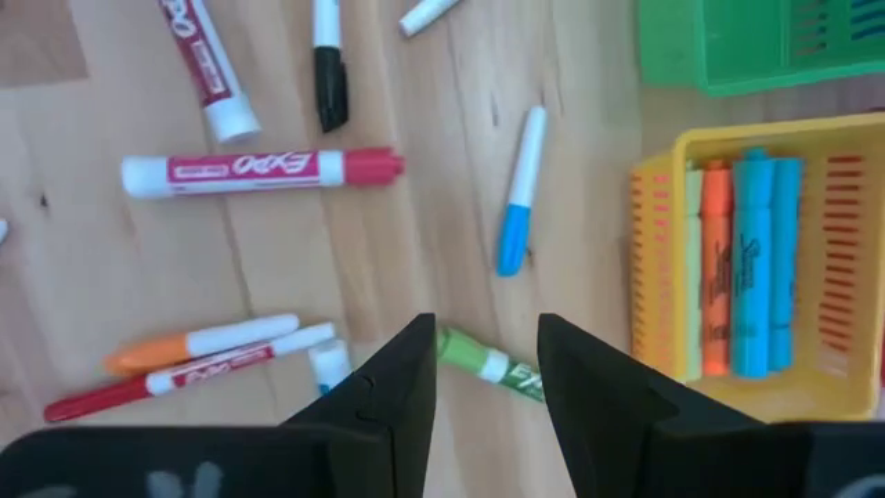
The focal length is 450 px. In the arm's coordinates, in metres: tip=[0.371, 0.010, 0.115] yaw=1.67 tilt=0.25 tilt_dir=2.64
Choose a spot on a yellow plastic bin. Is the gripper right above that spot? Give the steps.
Yellow plastic bin: at (824, 389)
Where the gripper would land: (429, 250)
Error right in the image ≈ 0.213 m
Error up in the image ≈ -0.074 m
Image right, in the arm's axes = (cos(yaw), sin(yaw)) = (cos(1.67), sin(1.67)) = (-0.099, 0.995)
Image up, in the arm's axes = (-sin(yaw), cos(yaw)) = (-0.995, -0.099)
Move = error right × image right + error up × image up = 0.213 × (-0.099, 0.995) + (-0.074) × (-0.995, -0.099) = (0.053, 0.219) m
Target = tip + move = (0.371, 0.010) + (0.053, 0.219) = (0.424, 0.229) m
Distance to move = √(0.053² + 0.219²) = 0.225 m
Lined up (within 0.02 m)? 0.225 ≥ 0.02, so no
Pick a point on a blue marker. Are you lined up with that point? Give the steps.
Blue marker: at (517, 219)
Where the gripper would land: (429, 250)
Error right in the image ≈ 0.044 m
Error up in the image ≈ 0.017 m
Image right, in the arm's axes = (cos(yaw), sin(yaw)) = (cos(1.67), sin(1.67)) = (-0.099, 0.995)
Image up, in the arm's axes = (-sin(yaw), cos(yaw)) = (-0.995, -0.099)
Move = error right × image right + error up × image up = 0.044 × (-0.099, 0.995) + 0.017 × (-0.995, -0.099) = (-0.021, 0.042) m
Target = tip + move = (0.371, 0.010) + (-0.021, 0.042) = (0.350, 0.052) m
Distance to move = √((-0.021)² + 0.042²) = 0.047 m
Lined up (within 0.02 m)? 0.047 ≥ 0.02, so no
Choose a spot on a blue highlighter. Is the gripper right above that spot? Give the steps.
Blue highlighter: at (754, 170)
Where the gripper would land: (429, 250)
Error right in the image ≈ 0.160 m
Error up in the image ≈ 0.042 m
Image right, in the arm's axes = (cos(yaw), sin(yaw)) = (cos(1.67), sin(1.67)) = (-0.099, 0.995)
Image up, in the arm's axes = (-sin(yaw), cos(yaw)) = (-0.995, -0.099)
Move = error right × image right + error up × image up = 0.160 × (-0.099, 0.995) + 0.042 × (-0.995, -0.099) = (-0.058, 0.155) m
Target = tip + move = (0.371, 0.010) + (-0.058, 0.155) = (0.313, 0.165) m
Distance to move = √((-0.058)² + 0.155²) = 0.165 m
Lined up (within 0.02 m)? 0.165 ≥ 0.02, so no
